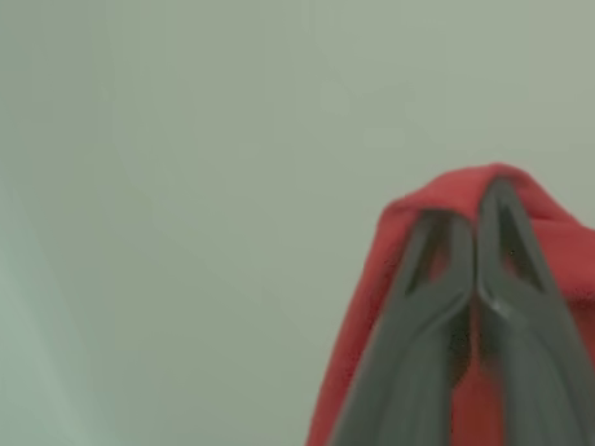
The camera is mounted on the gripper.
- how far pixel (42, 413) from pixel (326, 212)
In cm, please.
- 47 cm
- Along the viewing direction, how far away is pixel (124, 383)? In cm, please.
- 81 cm
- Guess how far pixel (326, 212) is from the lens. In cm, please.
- 64 cm
